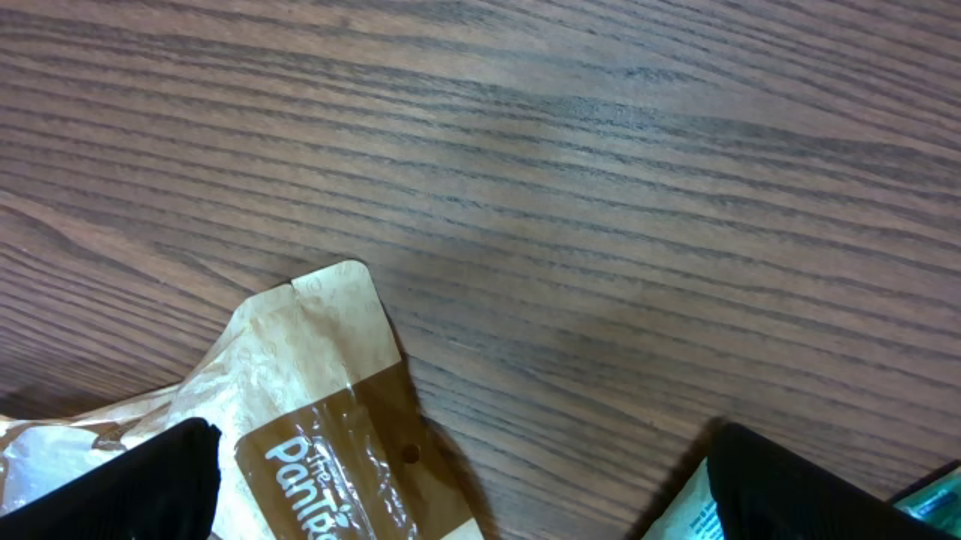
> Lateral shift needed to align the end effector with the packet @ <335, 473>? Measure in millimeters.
left by 50
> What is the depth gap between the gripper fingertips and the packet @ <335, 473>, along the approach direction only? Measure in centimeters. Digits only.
5.3
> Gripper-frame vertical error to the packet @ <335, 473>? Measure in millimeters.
down by 66
